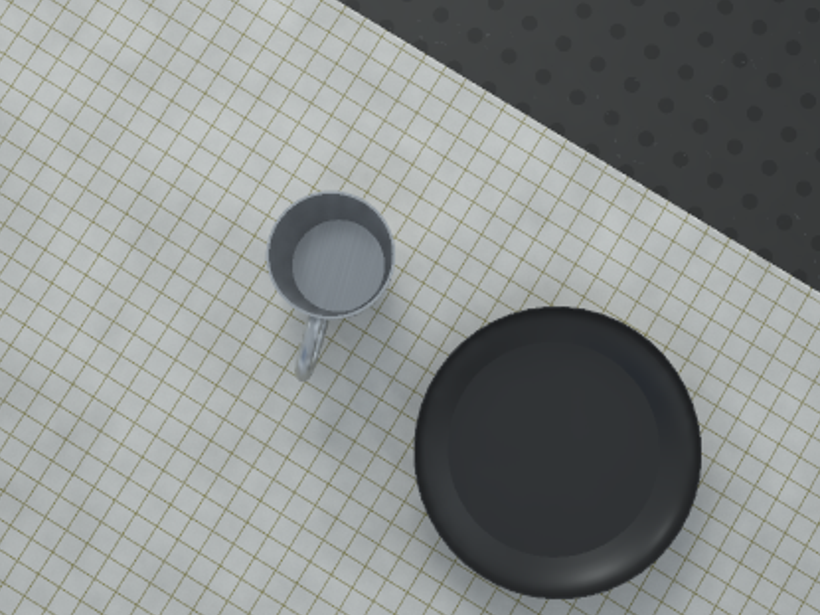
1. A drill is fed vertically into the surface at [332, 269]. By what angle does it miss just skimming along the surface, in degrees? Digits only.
90
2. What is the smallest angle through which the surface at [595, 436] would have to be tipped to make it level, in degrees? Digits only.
0
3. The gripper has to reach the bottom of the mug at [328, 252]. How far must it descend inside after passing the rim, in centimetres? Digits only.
6.2
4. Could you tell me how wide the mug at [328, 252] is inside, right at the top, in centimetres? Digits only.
7.6
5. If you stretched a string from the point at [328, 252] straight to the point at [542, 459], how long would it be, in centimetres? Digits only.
19.9
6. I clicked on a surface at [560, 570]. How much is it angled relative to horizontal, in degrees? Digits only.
30
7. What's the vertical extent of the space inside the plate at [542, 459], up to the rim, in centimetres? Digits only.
1.9
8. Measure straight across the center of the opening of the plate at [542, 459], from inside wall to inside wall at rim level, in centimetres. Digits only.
18.5
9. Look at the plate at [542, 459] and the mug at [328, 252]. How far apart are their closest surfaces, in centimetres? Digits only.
5.8
